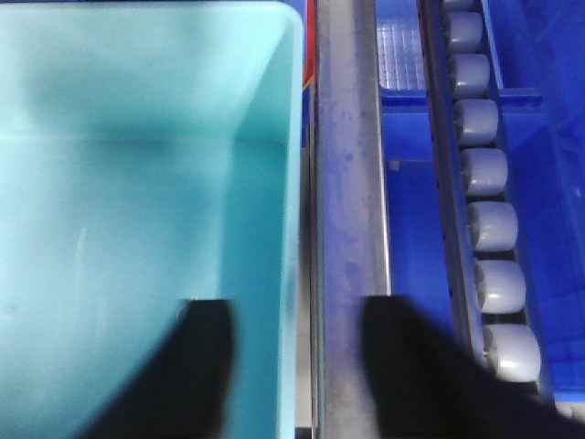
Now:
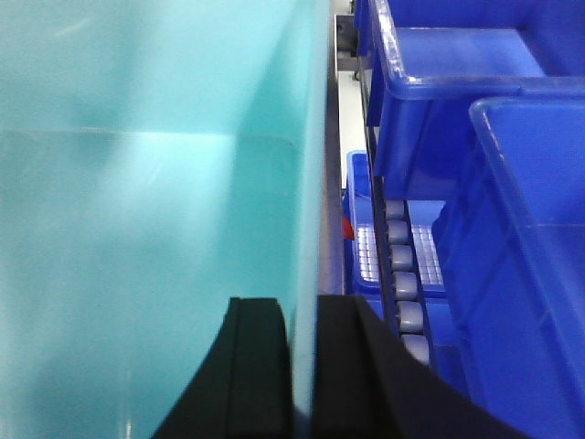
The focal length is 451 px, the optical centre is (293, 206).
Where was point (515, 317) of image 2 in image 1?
out of view
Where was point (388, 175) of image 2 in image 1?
out of view
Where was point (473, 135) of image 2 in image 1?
out of view
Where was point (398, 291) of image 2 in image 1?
[459, 84]
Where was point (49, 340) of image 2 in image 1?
out of view
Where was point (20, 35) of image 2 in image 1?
out of view
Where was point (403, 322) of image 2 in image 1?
[466, 130]
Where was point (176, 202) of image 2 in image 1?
out of view
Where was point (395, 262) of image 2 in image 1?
[453, 41]
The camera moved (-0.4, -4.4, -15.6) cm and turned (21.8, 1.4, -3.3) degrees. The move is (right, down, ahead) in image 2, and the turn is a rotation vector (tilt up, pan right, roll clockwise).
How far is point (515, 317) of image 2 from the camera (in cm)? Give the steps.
Match in image 1: out of view, so can't triangulate
Estimated depth ≈ 32.2 cm
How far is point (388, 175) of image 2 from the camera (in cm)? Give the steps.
Match in image 1: out of view, so can't triangulate
Estimated depth ≈ 52.9 cm
